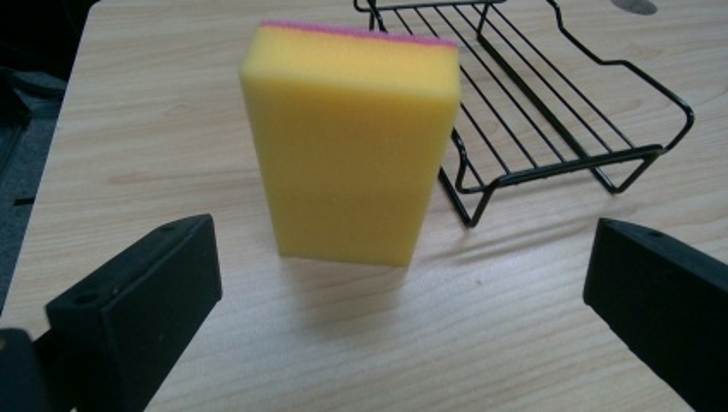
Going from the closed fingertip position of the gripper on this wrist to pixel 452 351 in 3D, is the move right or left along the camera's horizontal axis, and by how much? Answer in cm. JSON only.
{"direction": "right", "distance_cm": 3.2}

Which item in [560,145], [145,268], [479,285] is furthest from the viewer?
[560,145]

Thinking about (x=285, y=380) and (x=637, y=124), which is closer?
(x=285, y=380)

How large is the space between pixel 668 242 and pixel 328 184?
0.351 feet

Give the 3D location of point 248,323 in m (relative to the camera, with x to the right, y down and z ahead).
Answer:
(-0.055, 0.055, 0.175)

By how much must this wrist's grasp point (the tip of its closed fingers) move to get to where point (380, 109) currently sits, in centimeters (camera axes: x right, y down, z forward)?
(-0.4, -3.8, 0.5)

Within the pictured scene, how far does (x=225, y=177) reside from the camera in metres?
0.226

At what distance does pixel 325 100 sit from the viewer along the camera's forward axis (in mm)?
117

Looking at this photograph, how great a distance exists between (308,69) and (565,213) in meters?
0.186

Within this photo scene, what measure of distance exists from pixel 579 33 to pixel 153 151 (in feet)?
1.301

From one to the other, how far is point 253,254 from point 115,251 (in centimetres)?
7.1

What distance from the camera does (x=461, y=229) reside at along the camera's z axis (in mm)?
215

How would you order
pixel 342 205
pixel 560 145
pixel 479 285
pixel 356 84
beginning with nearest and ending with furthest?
pixel 356 84 < pixel 342 205 < pixel 479 285 < pixel 560 145

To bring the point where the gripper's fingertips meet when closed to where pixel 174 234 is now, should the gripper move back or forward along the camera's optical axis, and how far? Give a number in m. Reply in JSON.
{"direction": "back", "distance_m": 0.036}

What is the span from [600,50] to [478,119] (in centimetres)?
17.7

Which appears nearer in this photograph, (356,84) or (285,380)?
(356,84)

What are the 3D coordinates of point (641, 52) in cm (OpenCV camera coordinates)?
(26.4, -14.7, 35.2)

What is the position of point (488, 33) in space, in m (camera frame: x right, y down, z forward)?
(0.118, -0.165, 0.353)

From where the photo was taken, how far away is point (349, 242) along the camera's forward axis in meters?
0.181

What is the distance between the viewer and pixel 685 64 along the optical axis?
343 mm

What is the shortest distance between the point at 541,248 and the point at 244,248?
16.5 centimetres

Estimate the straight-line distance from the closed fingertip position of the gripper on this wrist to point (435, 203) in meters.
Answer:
0.117

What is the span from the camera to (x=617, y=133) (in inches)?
10.37

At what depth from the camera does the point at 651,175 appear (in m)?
0.252

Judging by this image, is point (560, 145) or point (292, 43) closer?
point (292, 43)

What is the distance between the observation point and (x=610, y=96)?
0.999ft

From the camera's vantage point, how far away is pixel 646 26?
38.4 cm
